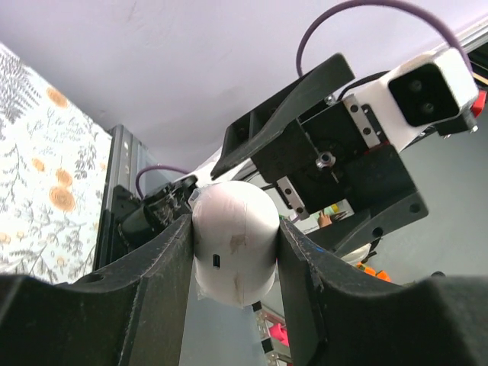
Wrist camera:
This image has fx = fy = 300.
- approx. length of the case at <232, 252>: 5.6 cm
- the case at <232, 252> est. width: 3.6 cm
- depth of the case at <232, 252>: 12.5 cm
